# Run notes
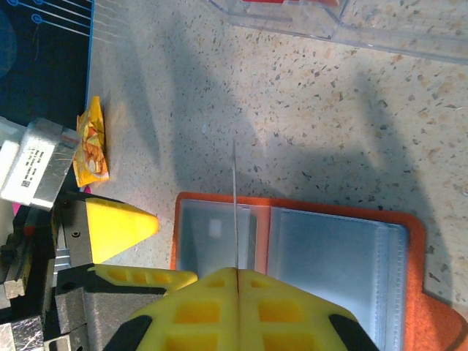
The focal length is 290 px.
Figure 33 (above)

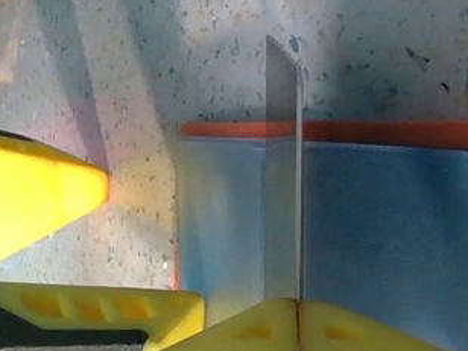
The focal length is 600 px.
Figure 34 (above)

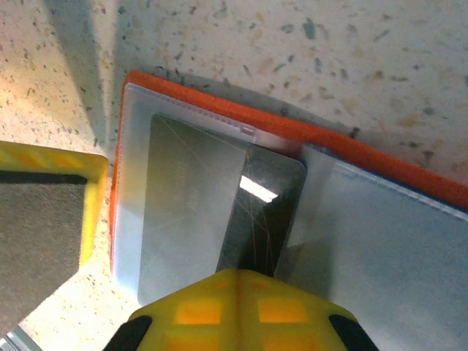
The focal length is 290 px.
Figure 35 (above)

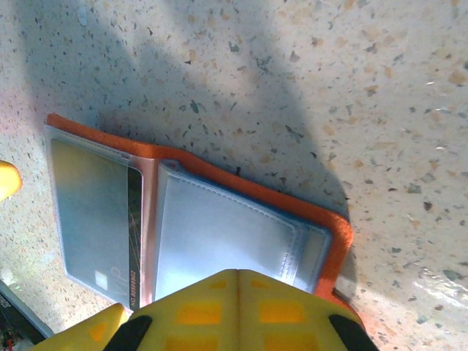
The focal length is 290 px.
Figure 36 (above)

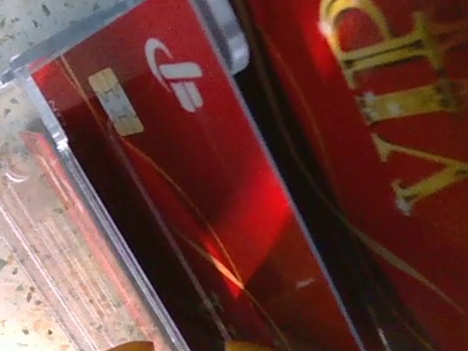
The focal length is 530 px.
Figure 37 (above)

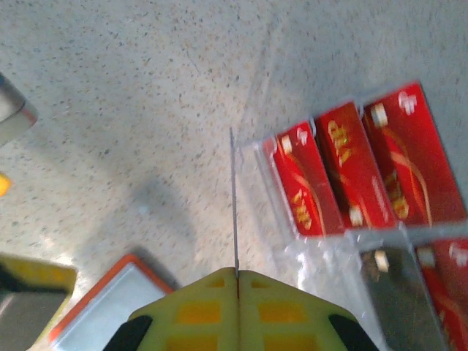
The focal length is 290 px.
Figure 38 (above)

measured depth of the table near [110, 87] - 27.1 centimetres.
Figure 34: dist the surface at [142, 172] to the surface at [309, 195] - 10.8 centimetres.
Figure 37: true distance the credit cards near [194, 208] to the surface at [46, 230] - 6.5 centimetres.
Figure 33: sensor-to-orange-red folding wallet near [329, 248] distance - 13.2 centimetres.
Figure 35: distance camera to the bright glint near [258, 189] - 8.6 centimetres.
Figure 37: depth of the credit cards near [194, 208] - 8.1 centimetres.
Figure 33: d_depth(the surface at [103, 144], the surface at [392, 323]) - 34.1 centimetres.
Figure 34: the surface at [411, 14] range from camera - 11.8 centimetres.
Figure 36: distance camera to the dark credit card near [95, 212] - 13.6 centimetres.
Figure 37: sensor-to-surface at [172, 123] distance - 7.2 centimetres.
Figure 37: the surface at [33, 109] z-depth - 12.3 centimetres.
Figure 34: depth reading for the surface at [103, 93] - 25.8 centimetres.
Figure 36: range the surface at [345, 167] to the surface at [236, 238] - 4.4 centimetres.
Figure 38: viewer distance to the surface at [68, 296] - 14.5 centimetres.
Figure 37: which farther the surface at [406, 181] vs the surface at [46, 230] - The surface at [46, 230].
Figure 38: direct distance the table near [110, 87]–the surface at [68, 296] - 19.6 centimetres.
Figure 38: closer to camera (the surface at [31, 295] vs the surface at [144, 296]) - The surface at [31, 295].
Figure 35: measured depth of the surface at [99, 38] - 10.7 centimetres.
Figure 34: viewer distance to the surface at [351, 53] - 13.3 centimetres.
